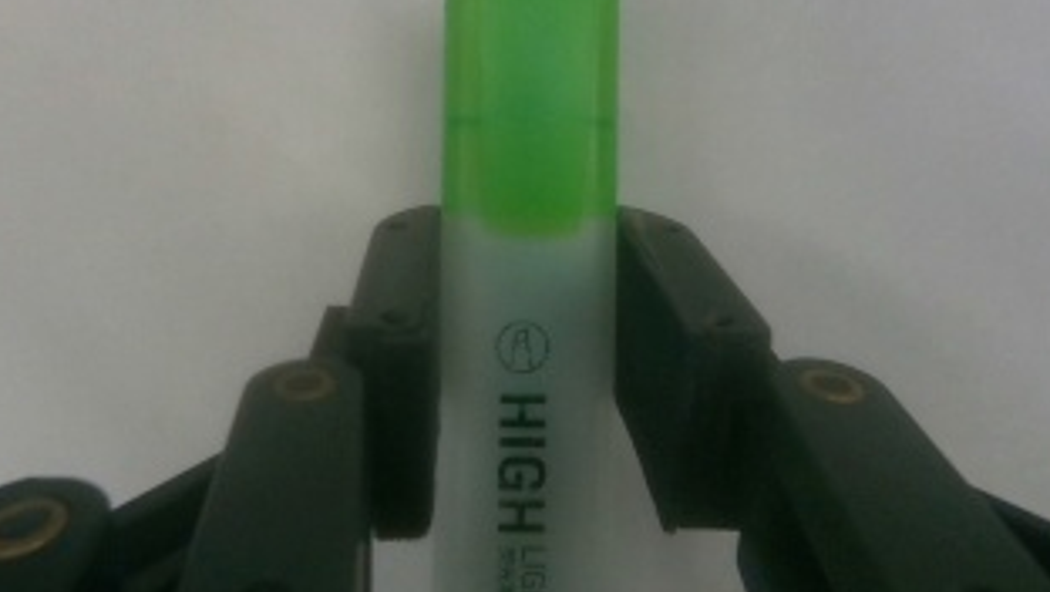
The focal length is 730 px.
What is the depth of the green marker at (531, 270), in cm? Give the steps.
Real size ~ 1.9 cm
Opposite edges: (441, 269), (612, 272)
Apparent size = sqrt((612 - 441)**2 + (272 - 269)**2) = 171 px
Distance = focal length * real size / apparent size = 730 * 1.9 / 171 = 8.1 cm
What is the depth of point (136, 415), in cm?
13.3
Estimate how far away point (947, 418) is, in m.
0.123
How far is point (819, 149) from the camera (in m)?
0.129
